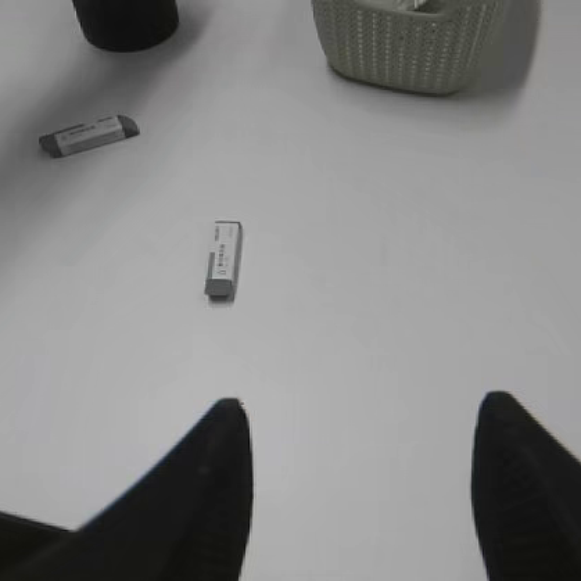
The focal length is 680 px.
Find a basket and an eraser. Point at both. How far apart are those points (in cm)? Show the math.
Basket: at (418, 51), depth: about 48.2 cm
Eraser: at (67, 142), depth: about 46.1 cm
Offset across the image: about 24.7 cm
Depth offset = 48.2 - 46.1 = 2.1 cm
Total distance = sqrt(offset across the image^2 + depth offset^2) = sqrt(24.7^2 + 2.1^2) = 24.8 cm
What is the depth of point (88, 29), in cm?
52.8
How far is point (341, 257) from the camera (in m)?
0.429
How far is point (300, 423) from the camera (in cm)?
36.4
